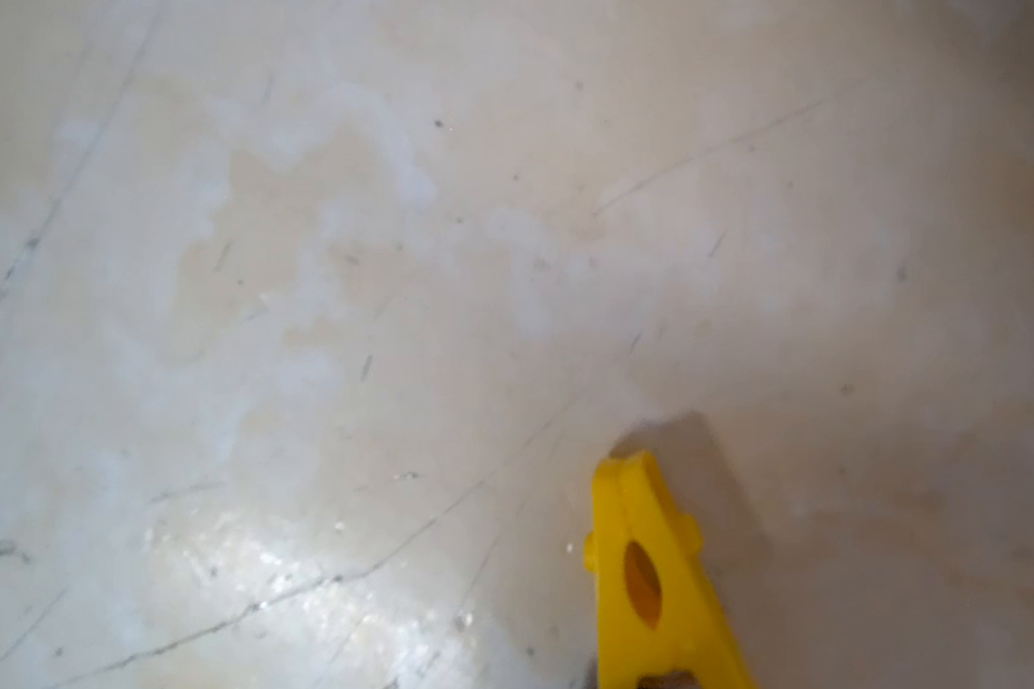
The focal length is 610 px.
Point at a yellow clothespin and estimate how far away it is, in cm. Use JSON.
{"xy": [652, 587], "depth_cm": 8.8}
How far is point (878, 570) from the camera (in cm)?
9.4
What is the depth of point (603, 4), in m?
0.09
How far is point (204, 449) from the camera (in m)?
0.10
